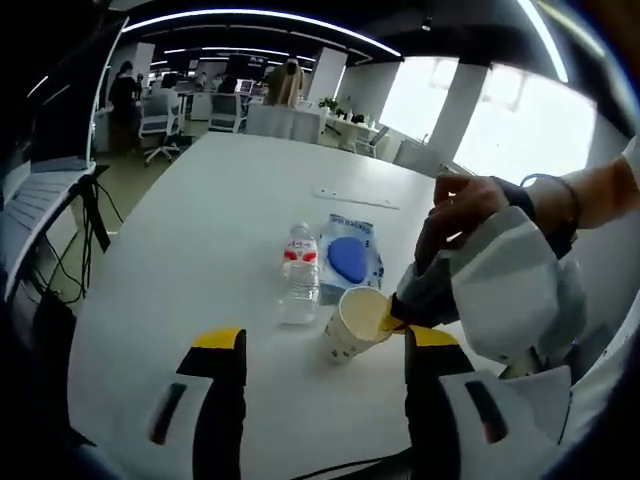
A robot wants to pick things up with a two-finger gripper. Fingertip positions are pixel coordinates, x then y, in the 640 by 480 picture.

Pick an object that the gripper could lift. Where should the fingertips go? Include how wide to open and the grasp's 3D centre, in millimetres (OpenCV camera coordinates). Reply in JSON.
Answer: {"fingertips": [[274, 261], [320, 267]], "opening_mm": 71, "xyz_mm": [-42, 40, 310]}

